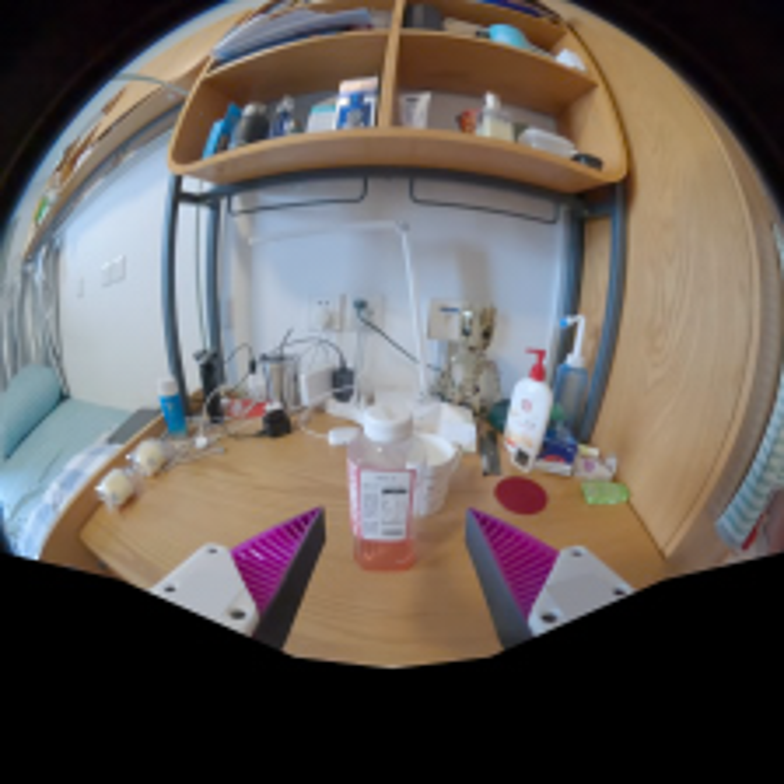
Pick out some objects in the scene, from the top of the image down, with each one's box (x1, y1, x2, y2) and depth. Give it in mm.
1. blue spray bottle: [553, 315, 588, 438], 508 mm
2. white pump bottle: [504, 350, 553, 472], 474 mm
3. black power adapter: [332, 364, 354, 402], 618 mm
4. blue bottle: [158, 378, 189, 434], 458 mm
5. pink liquid bottle: [346, 406, 416, 570], 235 mm
6. black power adapter: [259, 410, 290, 438], 536 mm
7. white plastic cup: [406, 434, 462, 518], 403 mm
8. dark red round coaster: [494, 476, 546, 514], 418 mm
9. green soap bar: [581, 480, 630, 504], 390 mm

